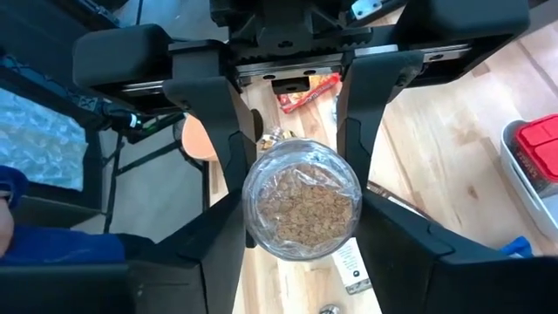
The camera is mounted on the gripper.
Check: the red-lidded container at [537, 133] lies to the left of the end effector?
Nope.

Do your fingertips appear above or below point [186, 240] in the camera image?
Above.

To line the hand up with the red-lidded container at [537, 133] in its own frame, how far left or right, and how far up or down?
Right 0.260 metres, then down 0.027 metres.

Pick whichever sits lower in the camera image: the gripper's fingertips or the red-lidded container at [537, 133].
The gripper's fingertips.

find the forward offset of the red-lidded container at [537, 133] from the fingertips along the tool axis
0.186 metres.

